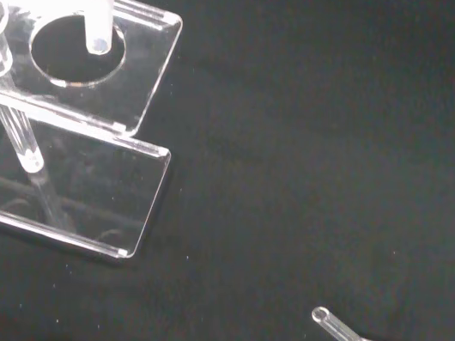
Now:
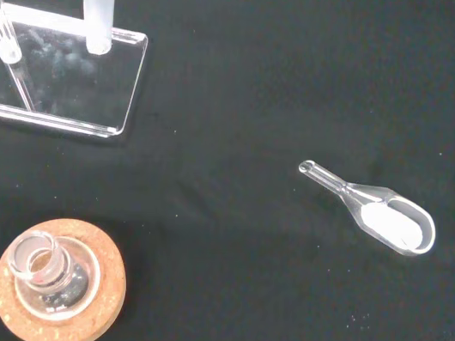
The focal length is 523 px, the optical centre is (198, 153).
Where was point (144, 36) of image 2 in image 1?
[167, 151]
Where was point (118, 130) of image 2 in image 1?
[129, 254]
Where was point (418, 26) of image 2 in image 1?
[451, 161]
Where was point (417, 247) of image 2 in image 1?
out of view
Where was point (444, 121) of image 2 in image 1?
out of view
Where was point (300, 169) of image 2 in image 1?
[314, 317]
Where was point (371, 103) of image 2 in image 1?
[394, 244]
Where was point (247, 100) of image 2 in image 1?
[265, 229]
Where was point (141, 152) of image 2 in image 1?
[150, 279]
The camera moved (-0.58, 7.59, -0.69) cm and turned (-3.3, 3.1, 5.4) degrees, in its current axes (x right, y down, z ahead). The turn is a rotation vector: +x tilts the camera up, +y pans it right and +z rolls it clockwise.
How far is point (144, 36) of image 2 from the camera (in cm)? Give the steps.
Same point in image 1: (167, 151)
Lens distortion: small
Without the rotation = (167, 151) rotated by (3.3, -3.1, -5.4) degrees = (137, 125)
Parallax in y = 125 − 36 = 89 px
Pixels from centre = 125 − 153 = -28 px
Depth = (focal length × move down − pixels from centre × move ahead) ÷ parallax = (523 × 7.59 − (-28) × (-0.69)) ÷ 89 = (3969.57 − 19.32) ÷ 89 = 3950.25 ÷ 89 = 44.4 cm
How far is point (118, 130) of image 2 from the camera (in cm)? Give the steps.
Same point in image 1: (129, 254)
Lens distortion: small
Without the rotation = (129, 254) rotated by (3.3, -3.1, -5.4) degrees = (109, 231)
Parallax in y = 231 − 130 = 101 px
Pixels from centre = 231 − 153 = 78 px
Depth = (focal length × move down − pixels from centre × move ahead) ÷ parallax = (523 × 7.59 − 78 × (-0.69)) ÷ 101 = (3969.57 − (-53.82)) ÷ 101 = 4023.39 ÷ 101 = 39.8 cm
